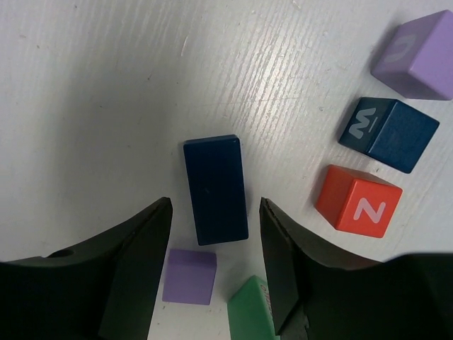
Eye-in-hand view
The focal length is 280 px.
Trimming the image from the bottom edge upward, which of the lilac cube @ column 414, row 65 or the small lilac block @ column 191, row 269 stays visible longer?
A. the lilac cube B. the small lilac block
Answer:
A.
If I add a logo on one half, which half keeps it off the lilac cube @ column 414, row 65, left or right?
A. left B. right
Answer:
A.
To grab the dark blue cube @ column 386, row 129, should the operator jog the gripper to the right or left, as seen in the camera image?
A. left B. right
Answer:
B.
If the gripper drifted off the small lilac block @ column 191, row 269 and ended up over the dark blue cube @ column 386, row 129, which way did it drift, left or right?
A. right B. left
Answer:
A.
If the green block @ column 249, row 307 were turned to face away from the lilac cube @ column 414, row 65, which way would it face in the image, right or left?
A. left B. right
Answer:
A.
If you rotated this photo by 180 degrees, would the small lilac block @ column 191, row 269 be the higher of the two, compared with the lilac cube @ column 414, row 65?
A. no B. yes
Answer:
B.
